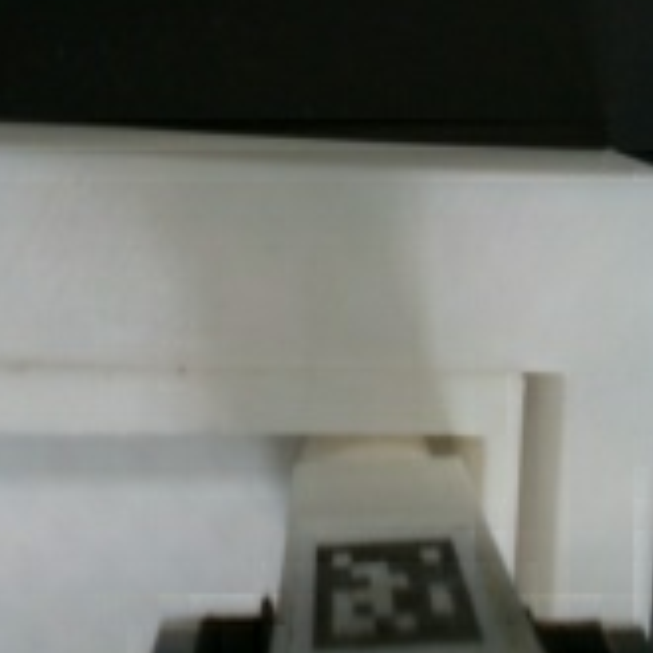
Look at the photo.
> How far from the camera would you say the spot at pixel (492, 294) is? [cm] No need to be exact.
Around 11 cm.
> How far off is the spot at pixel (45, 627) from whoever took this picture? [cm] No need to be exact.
Looks like 14 cm.
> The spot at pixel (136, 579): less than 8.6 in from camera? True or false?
True
